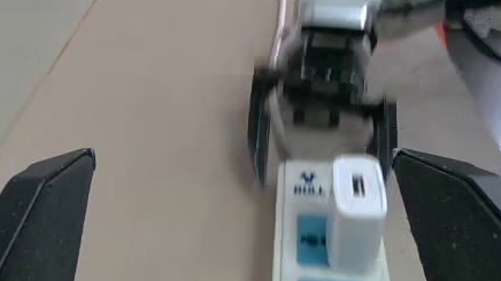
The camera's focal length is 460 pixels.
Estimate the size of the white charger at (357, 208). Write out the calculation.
True span ≈ 5.9 cm
Opposite edges: (352, 272), (362, 155)
Apparent span = √((362 − 352)² + (272 − 155)²) = 117 px
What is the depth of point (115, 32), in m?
0.517
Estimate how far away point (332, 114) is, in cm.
32.2
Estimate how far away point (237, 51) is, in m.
0.462
